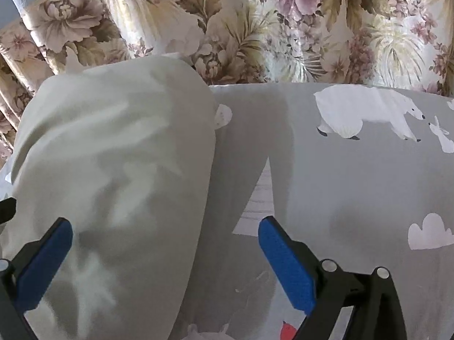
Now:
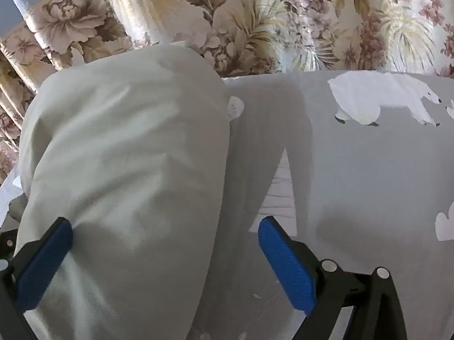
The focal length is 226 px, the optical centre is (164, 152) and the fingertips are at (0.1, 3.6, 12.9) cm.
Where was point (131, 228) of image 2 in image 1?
[126, 227]
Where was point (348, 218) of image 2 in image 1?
[324, 224]
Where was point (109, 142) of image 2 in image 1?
[105, 148]
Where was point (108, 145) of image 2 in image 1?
[104, 151]
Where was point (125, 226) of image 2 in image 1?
[120, 225]
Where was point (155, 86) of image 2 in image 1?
[148, 98]
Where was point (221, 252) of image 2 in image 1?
[207, 251]
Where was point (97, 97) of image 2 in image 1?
[94, 105]
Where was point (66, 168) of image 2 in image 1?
[63, 170]
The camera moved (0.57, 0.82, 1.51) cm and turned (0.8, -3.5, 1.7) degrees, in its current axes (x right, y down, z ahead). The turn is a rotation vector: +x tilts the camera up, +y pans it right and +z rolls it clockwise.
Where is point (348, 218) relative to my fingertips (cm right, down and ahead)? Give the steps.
Match in image 1: (324, 224)
Lens distortion: too large to triangulate
Depth ≈ 11.6 cm
Right of the camera ≈ 13.1 cm
Down from the camera ≈ 4.7 cm
Offset = (right, down, depth) − fingertips = (13.1, 4.7, 11.6) − (0.1, 3.6, 12.9) = (13.0, 1.1, -1.3) cm
Between the fingers? no
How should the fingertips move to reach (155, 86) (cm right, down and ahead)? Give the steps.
Match in image 1: (148, 98)
Lens distortion: small
Without the rotation = (148, 98) rotated by (-0.8, 3.5, -1.7) degrees = (160, 102)
Disparity in y = 102 − 86 = 16 px
Pixels from centre = 102 − 152 = -50 px
Depth = (focal length × move down − pixels from centre × move ahead) ÷ disparity = (226 × 0.82 − (-50) × 1.51) ÷ 16 = (185.32 − (-75.5)) ÷ 16 = 260.82 ÷ 16 = 16.3 cm
Right of the camera = (x − centre x) × depth ÷ focal length = (155 − 164) × 16.3 ÷ 226 = -0.6 cm
Down from the camera = (y − centre y) × depth ÷ focal length = (86 − 152) × 16.3 ÷ 226 = -4.8 cm
Offset = (right, down, depth) − fingertips = (-0.6, -4.8, 16.3) − (0.1, 3.6, 12.9) = (-0.7, -8.4, 3.4) cm
Between the fingers? no
